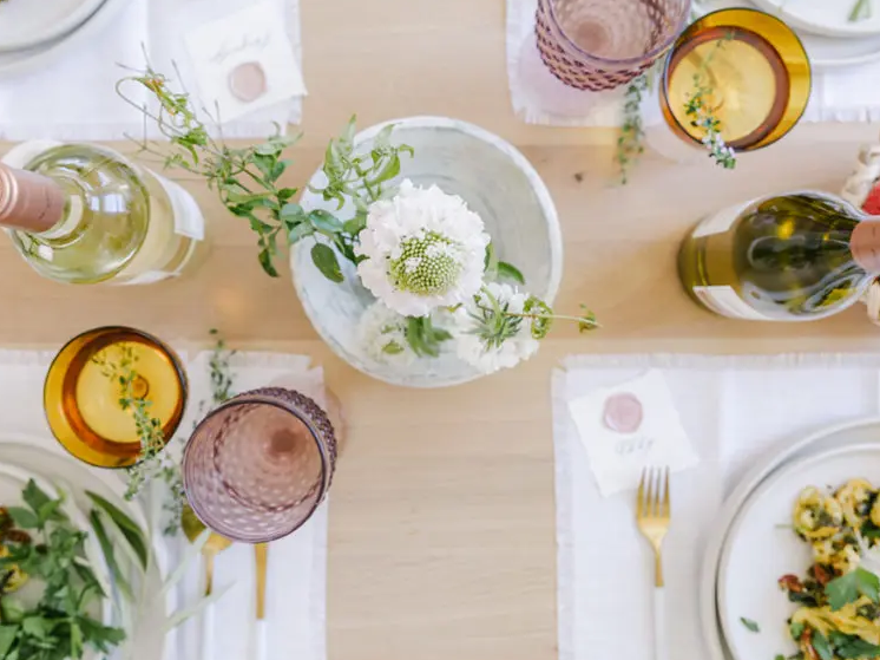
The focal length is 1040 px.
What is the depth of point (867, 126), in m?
0.672
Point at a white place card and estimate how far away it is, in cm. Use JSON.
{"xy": [631, 431], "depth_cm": 66.6}
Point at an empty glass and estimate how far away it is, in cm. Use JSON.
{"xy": [610, 7], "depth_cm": 64.4}
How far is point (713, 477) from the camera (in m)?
0.664
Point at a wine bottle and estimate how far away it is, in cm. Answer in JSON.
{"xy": [810, 254], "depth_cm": 59.1}
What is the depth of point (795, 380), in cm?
66.5
